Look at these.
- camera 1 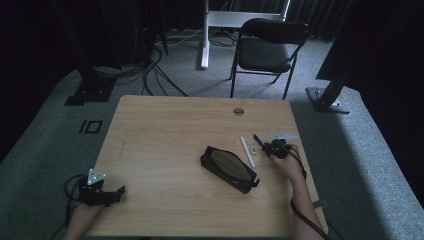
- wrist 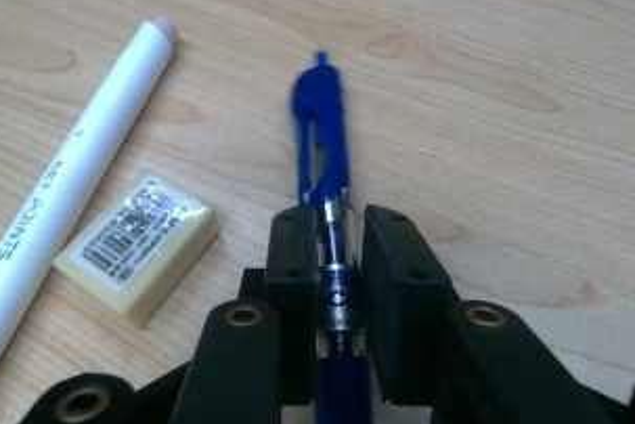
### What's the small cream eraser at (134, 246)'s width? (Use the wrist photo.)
Approximately 1.2 inches.

